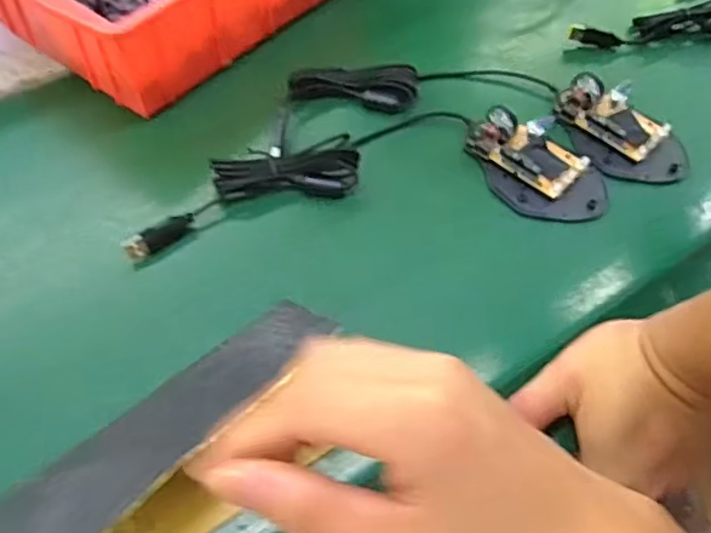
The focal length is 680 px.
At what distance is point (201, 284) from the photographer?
0.440m

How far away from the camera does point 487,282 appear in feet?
1.502

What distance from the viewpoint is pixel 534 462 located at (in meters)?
0.223

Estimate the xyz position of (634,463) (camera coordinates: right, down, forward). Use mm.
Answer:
(146, 103, 354)

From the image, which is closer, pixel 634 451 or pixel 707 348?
pixel 707 348

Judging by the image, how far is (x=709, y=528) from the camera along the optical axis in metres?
0.517

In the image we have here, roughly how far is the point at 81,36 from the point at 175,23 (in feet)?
0.214

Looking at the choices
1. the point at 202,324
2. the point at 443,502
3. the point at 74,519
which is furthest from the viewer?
the point at 202,324

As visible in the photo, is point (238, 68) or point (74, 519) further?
point (238, 68)

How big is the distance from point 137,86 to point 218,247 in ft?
0.430

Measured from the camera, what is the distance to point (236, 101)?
532 millimetres

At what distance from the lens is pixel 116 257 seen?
1.445 ft

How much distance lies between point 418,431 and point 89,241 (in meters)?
0.312

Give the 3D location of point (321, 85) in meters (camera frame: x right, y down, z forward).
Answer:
(-0.025, -0.136, 0.510)

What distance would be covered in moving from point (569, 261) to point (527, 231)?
34 millimetres

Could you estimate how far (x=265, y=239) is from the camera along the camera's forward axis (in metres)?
0.459

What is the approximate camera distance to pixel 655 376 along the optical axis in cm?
35.2

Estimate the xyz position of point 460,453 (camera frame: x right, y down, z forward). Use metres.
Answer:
(0.033, 0.058, 0.210)

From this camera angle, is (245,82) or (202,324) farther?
(245,82)

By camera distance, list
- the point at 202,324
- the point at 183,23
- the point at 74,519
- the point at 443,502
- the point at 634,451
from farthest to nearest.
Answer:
1. the point at 183,23
2. the point at 202,324
3. the point at 634,451
4. the point at 74,519
5. the point at 443,502

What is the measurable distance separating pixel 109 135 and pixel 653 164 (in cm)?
39.5

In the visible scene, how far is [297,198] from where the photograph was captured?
1.552 ft

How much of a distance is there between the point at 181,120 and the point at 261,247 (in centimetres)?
13.0
